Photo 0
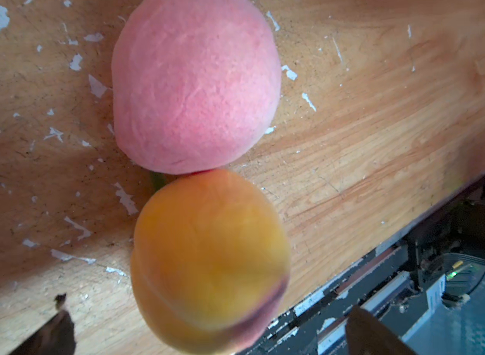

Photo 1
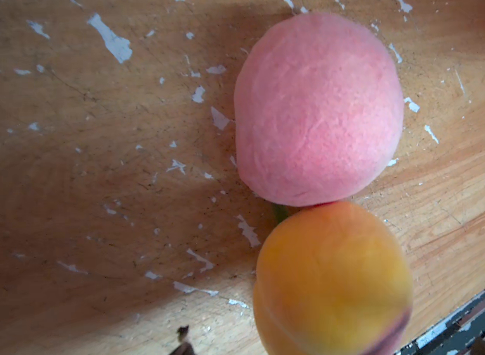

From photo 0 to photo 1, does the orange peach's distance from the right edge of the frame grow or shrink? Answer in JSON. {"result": "shrink"}
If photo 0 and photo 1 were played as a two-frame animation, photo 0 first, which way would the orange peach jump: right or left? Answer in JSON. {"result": "right"}
